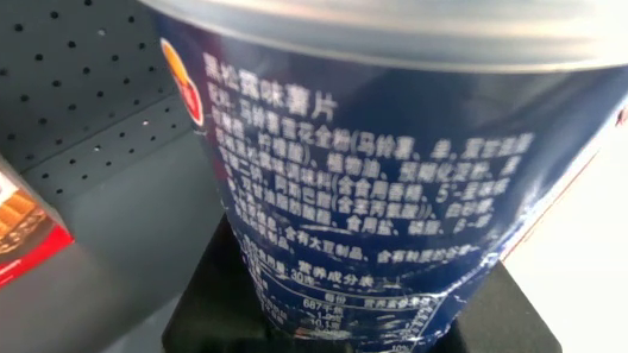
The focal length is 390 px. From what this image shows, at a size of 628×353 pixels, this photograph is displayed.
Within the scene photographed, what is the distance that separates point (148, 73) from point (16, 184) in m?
0.140

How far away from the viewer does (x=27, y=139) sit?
308 millimetres

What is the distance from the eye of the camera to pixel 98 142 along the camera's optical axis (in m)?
0.354

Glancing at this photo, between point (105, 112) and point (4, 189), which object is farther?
point (105, 112)

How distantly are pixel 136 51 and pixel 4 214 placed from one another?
16.1 centimetres

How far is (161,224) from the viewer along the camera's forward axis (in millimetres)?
361

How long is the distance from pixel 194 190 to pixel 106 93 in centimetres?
11.8

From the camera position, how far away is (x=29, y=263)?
0.321m

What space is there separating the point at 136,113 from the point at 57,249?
139 mm

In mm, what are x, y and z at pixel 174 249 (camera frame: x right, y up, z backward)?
(-125, -65, -347)

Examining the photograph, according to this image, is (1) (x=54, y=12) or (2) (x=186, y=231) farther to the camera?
(2) (x=186, y=231)

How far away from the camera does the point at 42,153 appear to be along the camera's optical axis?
32.4 cm

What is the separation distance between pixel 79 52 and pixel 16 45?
1.62 inches

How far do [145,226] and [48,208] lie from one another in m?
0.080

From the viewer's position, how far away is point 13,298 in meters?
0.314

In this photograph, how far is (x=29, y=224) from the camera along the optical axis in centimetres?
29.6

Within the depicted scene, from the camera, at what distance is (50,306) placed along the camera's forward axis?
0.313 metres

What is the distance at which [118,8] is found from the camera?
0.965ft

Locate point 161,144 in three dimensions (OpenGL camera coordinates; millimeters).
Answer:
(-161, 34, -409)

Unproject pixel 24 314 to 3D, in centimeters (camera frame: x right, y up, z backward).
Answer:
(-23.5, -11.2, -30.8)
